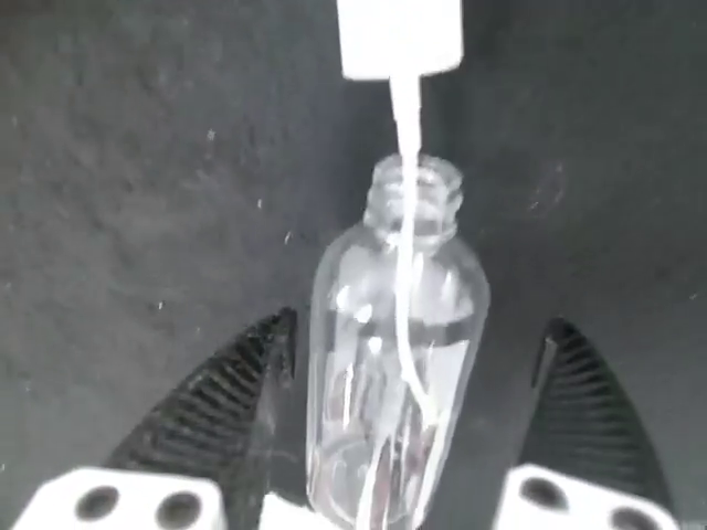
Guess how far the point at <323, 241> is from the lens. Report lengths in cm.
14.2
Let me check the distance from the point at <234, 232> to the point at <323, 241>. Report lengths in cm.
2.5
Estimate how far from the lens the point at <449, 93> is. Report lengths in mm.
115
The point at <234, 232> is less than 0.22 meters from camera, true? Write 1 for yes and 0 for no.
1
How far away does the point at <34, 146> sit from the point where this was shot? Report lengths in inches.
5.2
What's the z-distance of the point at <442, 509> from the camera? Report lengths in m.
0.211
